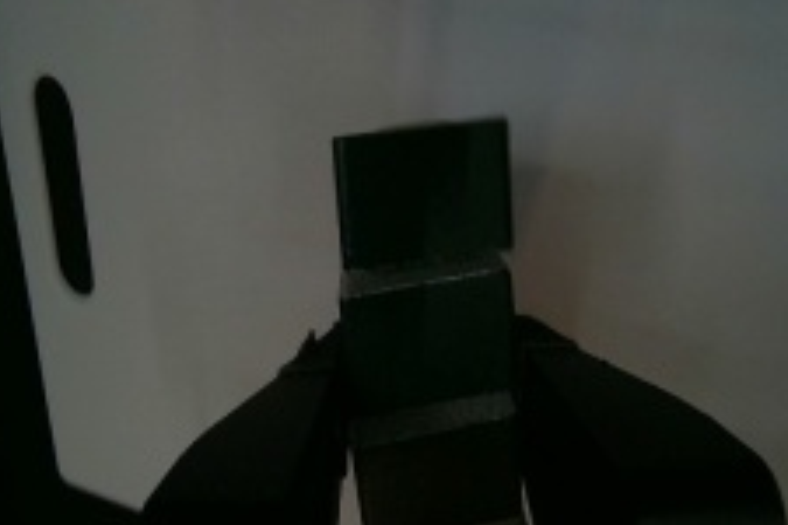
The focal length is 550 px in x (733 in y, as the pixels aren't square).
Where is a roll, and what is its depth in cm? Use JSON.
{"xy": [432, 358], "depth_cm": 11.4}
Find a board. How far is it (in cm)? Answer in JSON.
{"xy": [646, 78], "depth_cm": 17.7}
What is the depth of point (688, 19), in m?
0.168
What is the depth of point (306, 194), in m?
0.224
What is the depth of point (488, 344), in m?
0.113
